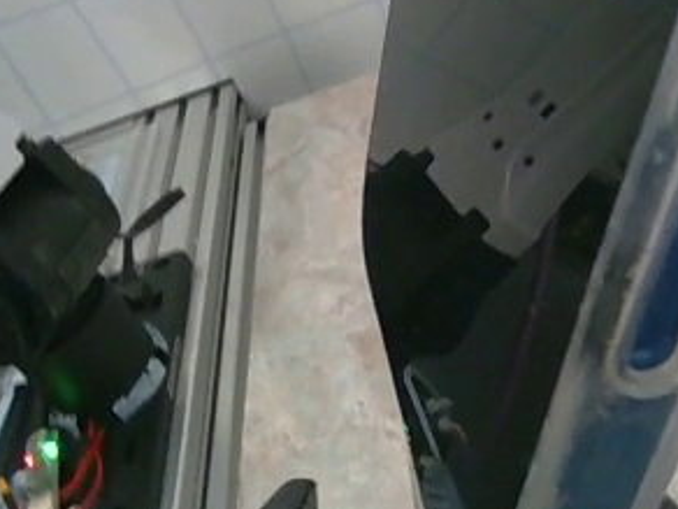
The camera is separated from the spot at pixel <235, 261> by 58.2cm.
For the spot at pixel <551, 479> versus the spot at pixel <242, 133>, closer to the camera is the spot at pixel <551, 479>.
The camera is separated from the spot at pixel <298, 277> by 54.4cm.
Seen from the camera, the spot at pixel <177, 131> lies further off than the spot at pixel <309, 154> by about 10.5cm.
Seen from the camera, the spot at pixel <159, 161> lies at a depth of 71.1cm.
Going straight from the spot at pixel <177, 131> to the spot at pixel <298, 277> covers 25.0cm.
